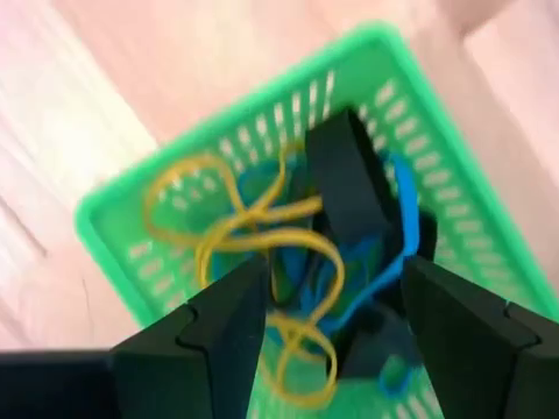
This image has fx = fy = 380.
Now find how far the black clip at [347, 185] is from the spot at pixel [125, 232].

The distance is about 74mm.

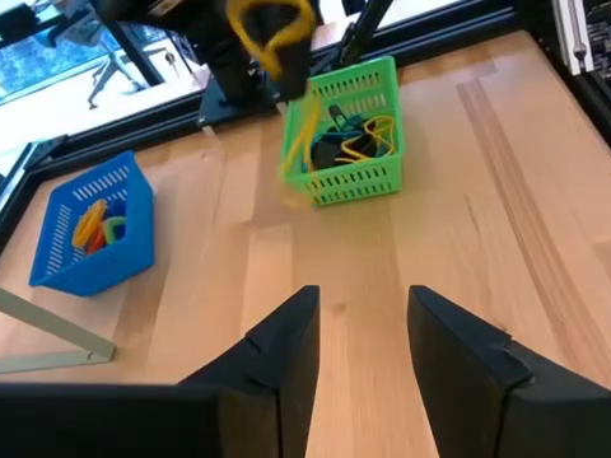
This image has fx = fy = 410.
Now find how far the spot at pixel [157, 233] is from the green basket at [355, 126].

The distance is about 253mm.

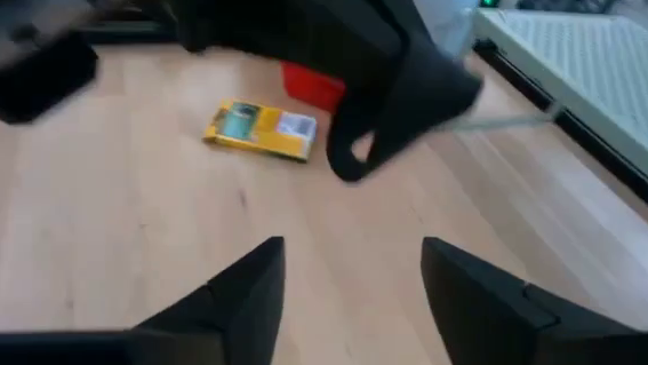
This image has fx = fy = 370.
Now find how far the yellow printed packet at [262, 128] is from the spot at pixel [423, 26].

The distance is about 316mm.

